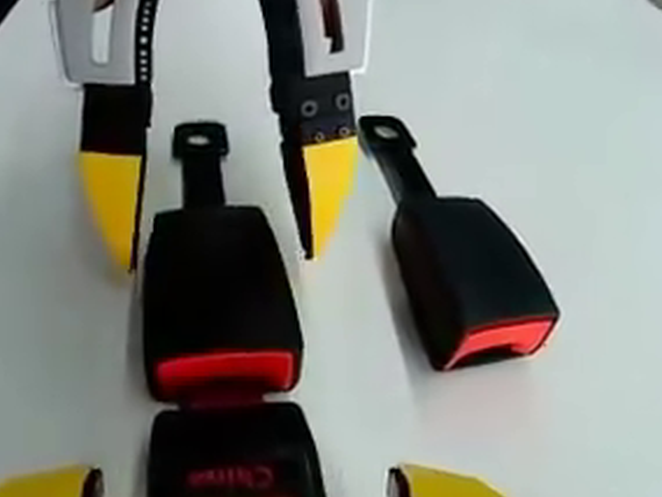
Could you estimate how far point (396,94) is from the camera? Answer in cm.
32.0
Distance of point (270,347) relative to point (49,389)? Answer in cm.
8.1
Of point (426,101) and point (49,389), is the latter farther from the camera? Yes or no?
no
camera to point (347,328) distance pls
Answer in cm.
19.1
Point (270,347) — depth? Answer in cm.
14.6
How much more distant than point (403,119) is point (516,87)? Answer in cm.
7.0
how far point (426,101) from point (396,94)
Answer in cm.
2.1
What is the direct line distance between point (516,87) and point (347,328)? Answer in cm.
28.3
